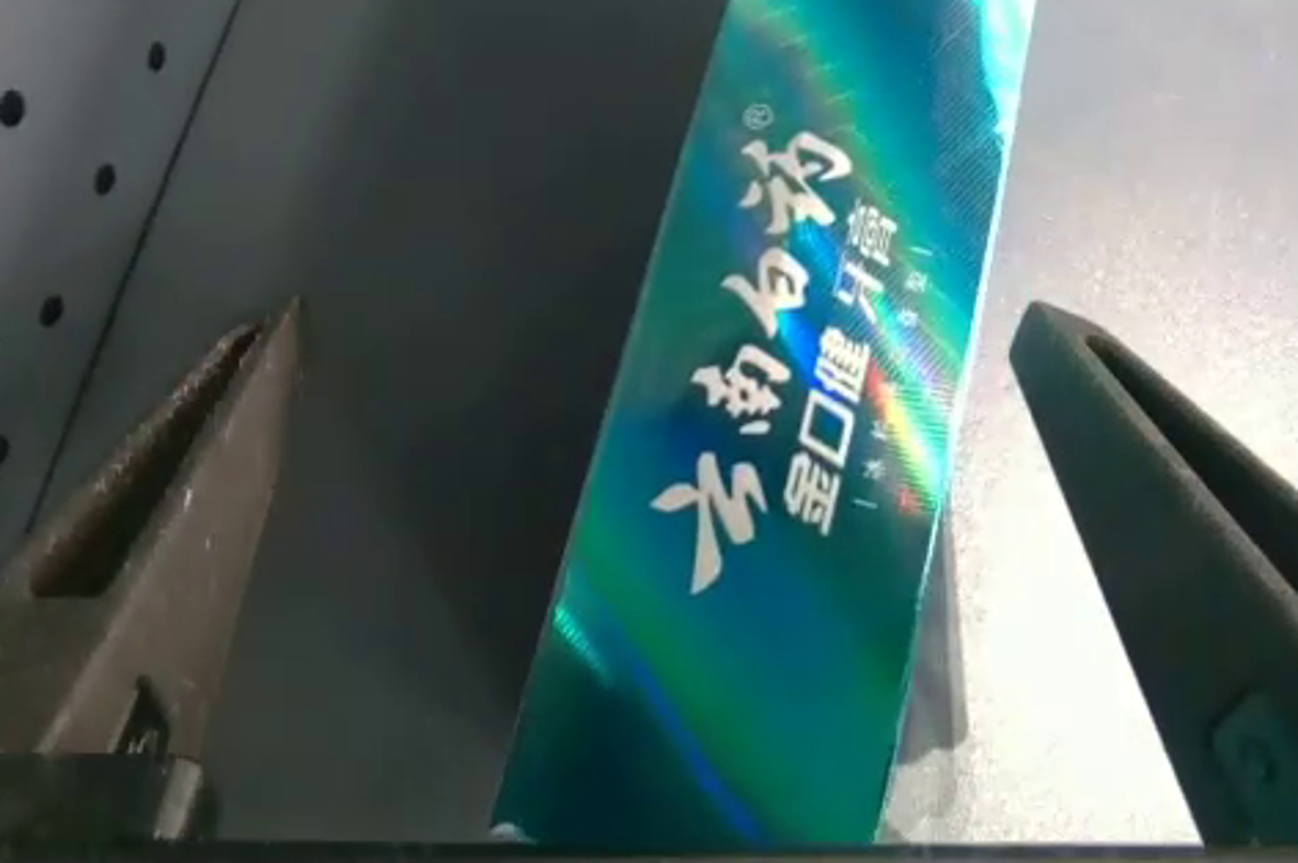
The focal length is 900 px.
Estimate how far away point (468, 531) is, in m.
0.146
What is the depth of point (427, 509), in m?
0.147
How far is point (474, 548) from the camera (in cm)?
14.5
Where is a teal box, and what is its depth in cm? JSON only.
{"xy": [710, 721], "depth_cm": 9.0}
